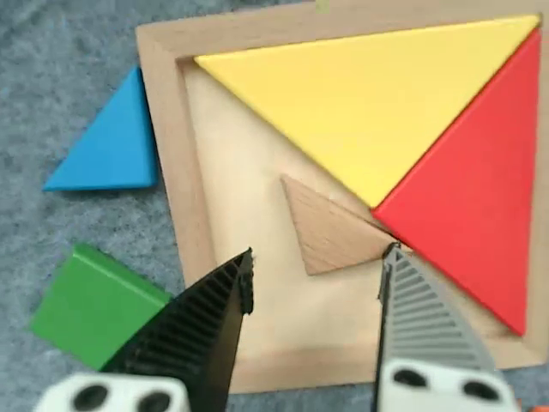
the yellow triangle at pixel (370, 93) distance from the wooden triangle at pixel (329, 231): 0.04 m
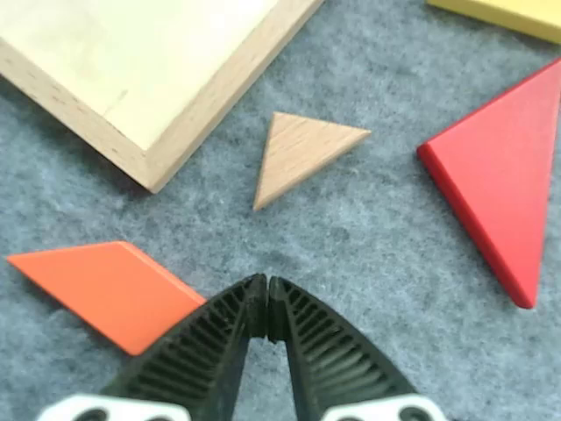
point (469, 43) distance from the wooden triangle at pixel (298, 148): 0.08 m
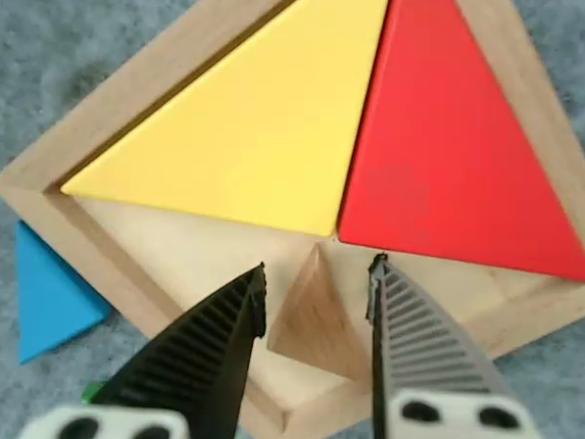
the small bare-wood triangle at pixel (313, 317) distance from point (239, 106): 0.06 m
